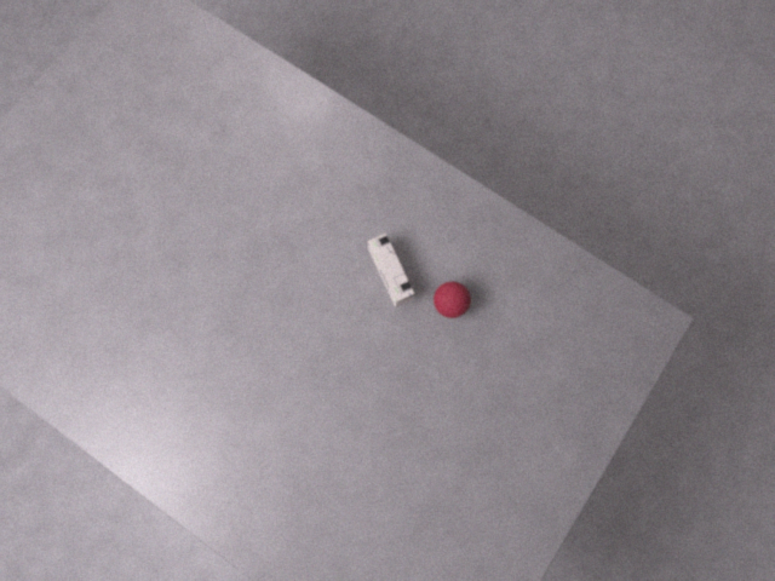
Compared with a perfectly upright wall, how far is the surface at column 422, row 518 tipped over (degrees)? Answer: 90 degrees
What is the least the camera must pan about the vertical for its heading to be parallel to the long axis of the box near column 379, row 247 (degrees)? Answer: 26 degrees
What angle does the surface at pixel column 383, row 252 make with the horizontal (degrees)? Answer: 1 degree
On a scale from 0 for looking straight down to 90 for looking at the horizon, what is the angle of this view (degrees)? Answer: 14 degrees
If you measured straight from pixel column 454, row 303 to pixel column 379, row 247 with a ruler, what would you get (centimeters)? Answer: 16.7 cm
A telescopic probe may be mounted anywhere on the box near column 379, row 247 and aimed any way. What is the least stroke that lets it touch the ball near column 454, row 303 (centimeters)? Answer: 3.5 cm
